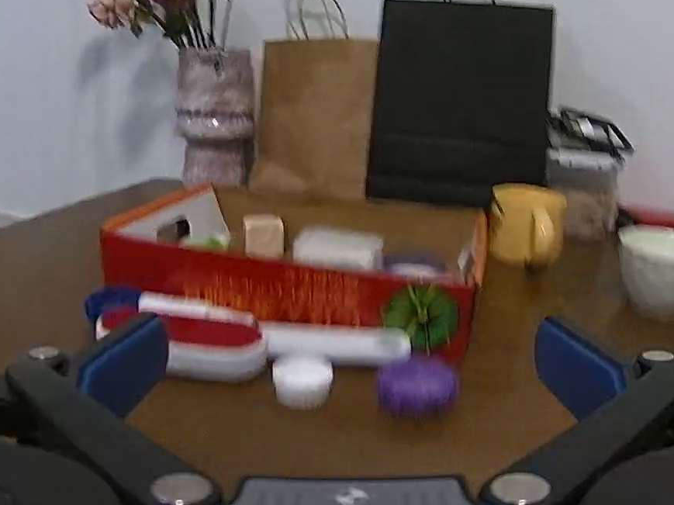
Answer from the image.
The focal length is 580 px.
<question>Cutting a taut straight cable from the camera to each object, which object, the beige block at (264, 235) or the white lid, gets the shorter cable?</question>
<answer>the white lid</answer>
<question>Right or left: which direction should I push the yellow mug to close its gap with the photo's centre line?</question>
<answer>left</answer>
<question>Tapping the purple ball on its right side as the camera sees it: will that move the purple ball away from the white lid?</question>
<answer>no</answer>
<question>If you cut out the purple ball and the yellow mug and pasted them in a row keeping their left-to-right order, which would be leftmost, the yellow mug or the purple ball?</question>
<answer>the purple ball</answer>
